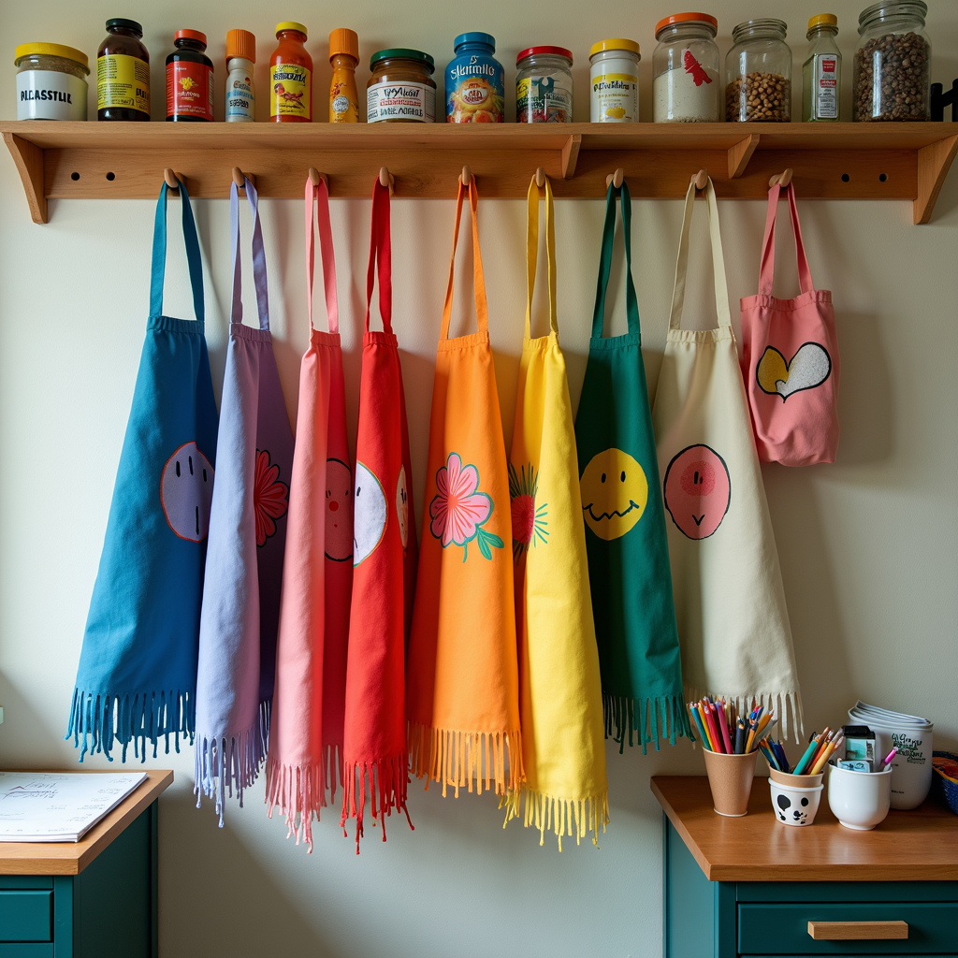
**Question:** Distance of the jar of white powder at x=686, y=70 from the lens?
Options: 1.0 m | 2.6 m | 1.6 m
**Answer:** 1.6 m

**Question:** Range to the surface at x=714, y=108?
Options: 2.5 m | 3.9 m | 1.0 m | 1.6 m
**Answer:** 1.6 m

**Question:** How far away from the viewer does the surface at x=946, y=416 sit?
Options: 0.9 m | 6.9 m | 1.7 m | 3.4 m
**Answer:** 1.7 m

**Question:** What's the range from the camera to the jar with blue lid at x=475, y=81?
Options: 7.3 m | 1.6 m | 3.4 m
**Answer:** 1.6 m

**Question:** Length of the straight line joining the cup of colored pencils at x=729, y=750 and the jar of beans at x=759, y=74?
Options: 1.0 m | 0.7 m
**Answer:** 1.0 m

